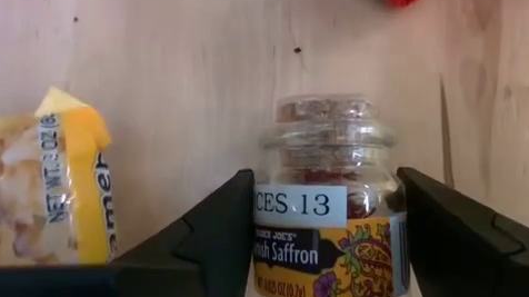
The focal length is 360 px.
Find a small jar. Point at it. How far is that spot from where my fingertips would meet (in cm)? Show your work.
Where the fingertips would meet: pixel (333, 189), depth ≈ 10.9 cm
Small jar: pixel (331, 261), depth ≈ 7.6 cm
Forward = object depth − fingertip depth = 7.6 − 10.9 = -3.3 cm
Right of the fingertips ≈ -0.3 cm
Down from the fingertips ≈ 1.0 cm
Straight-line distance = √(forward² + right² + down²) = √((-3.3)² + (-0.3)² + 1.0²) = 3.5 cm
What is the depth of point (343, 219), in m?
0.077
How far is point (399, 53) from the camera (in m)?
0.103
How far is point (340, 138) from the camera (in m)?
0.083
